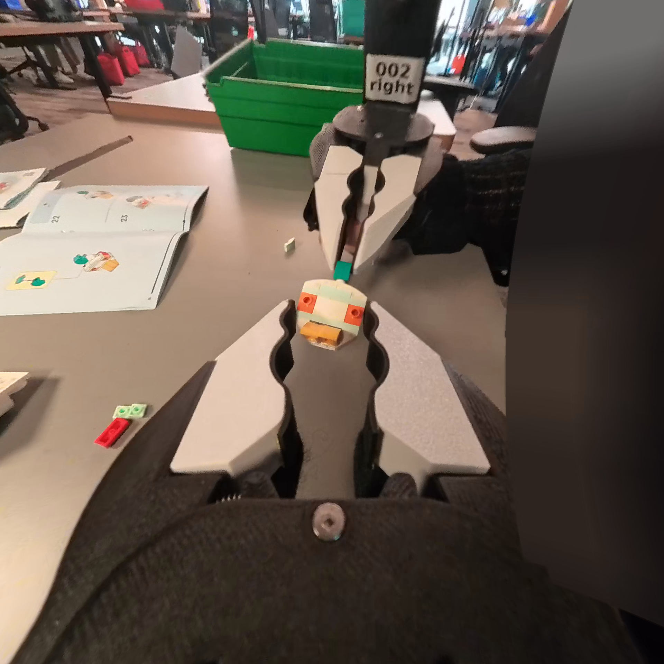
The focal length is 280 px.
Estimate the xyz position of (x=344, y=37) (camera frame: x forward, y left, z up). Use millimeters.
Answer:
(2997, -136, 3172)

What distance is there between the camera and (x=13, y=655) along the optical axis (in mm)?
108

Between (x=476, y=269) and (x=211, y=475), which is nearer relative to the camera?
(x=211, y=475)

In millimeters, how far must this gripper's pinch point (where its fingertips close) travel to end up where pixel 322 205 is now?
63

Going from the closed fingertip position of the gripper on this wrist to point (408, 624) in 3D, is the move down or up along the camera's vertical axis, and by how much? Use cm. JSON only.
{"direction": "down", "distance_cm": 5.7}

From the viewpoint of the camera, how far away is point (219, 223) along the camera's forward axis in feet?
1.089

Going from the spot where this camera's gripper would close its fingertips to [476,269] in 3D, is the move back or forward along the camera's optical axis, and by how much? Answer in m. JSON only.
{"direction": "forward", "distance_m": 0.141}

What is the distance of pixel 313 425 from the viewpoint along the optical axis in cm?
17.5

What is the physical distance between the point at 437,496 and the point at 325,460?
0.360ft

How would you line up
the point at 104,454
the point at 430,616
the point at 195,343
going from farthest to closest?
1. the point at 195,343
2. the point at 104,454
3. the point at 430,616

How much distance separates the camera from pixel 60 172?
0.405m

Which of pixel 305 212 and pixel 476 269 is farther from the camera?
pixel 476 269

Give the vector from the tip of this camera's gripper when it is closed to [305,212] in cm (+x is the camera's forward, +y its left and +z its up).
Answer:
(6.6, 2.1, 7.8)

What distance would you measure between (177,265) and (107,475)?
25.8cm

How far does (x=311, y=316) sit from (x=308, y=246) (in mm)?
195

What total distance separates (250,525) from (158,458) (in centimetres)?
3.0

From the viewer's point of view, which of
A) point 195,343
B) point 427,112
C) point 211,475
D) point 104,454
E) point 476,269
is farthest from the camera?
point 427,112

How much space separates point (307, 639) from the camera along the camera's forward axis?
0.038m

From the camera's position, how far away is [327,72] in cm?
53.7

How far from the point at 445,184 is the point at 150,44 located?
6232 mm

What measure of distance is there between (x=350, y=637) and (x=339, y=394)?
0.152 meters

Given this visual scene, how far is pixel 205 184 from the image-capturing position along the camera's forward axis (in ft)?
1.318

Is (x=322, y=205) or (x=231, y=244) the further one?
(x=231, y=244)

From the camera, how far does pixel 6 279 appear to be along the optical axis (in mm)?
247

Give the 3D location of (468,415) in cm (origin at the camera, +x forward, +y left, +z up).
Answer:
(7.5, -3.7, -2.3)

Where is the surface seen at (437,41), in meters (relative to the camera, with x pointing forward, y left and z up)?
(3.960, -1.502, 4.127)

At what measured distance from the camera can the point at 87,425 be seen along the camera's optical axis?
0.553ft
